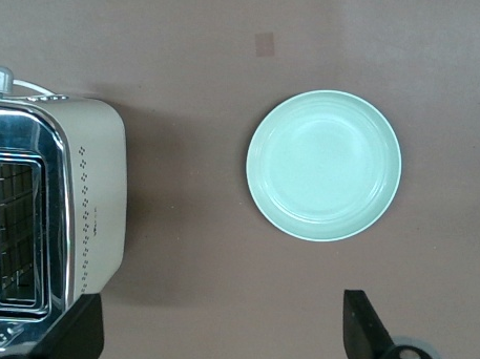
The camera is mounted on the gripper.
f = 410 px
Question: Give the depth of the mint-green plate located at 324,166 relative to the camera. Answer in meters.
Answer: 0.538 m.

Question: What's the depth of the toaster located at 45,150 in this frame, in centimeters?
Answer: 36.3 cm.

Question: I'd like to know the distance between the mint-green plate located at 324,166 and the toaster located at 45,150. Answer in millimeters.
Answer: 331 mm.

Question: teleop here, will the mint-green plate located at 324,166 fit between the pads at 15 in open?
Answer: Yes.

